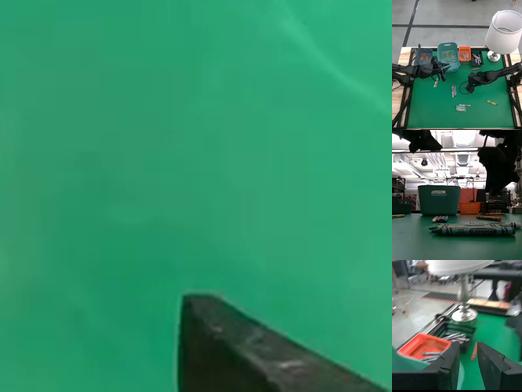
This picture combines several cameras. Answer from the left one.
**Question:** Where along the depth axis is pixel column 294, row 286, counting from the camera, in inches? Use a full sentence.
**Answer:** Measured from the camera, pixel column 294, row 286 is 7 inches away.

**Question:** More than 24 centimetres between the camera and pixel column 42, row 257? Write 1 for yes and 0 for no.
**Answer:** 0

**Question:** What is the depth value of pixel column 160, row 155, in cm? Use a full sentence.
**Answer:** From the viewpoint of this photo, pixel column 160, row 155 is 18 centimetres away.

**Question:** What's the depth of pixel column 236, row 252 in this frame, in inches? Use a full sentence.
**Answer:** In camera coordinates, pixel column 236, row 252 has a depth of 7 inches.

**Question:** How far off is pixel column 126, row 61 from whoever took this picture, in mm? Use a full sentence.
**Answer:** Relative to the camera, pixel column 126, row 61 sits at a depth of 184 millimetres.

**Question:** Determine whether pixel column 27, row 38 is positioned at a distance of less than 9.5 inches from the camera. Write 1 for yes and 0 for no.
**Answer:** 1

